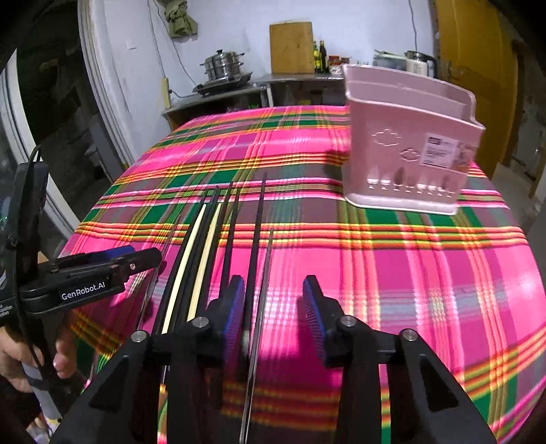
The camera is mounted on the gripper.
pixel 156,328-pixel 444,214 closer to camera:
pixel 156,328
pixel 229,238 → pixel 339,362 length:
6.3 in
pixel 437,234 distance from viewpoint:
6.4 in
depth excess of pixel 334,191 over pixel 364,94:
2.7 in
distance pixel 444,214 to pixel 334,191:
5.4 in
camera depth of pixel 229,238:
8.0 in
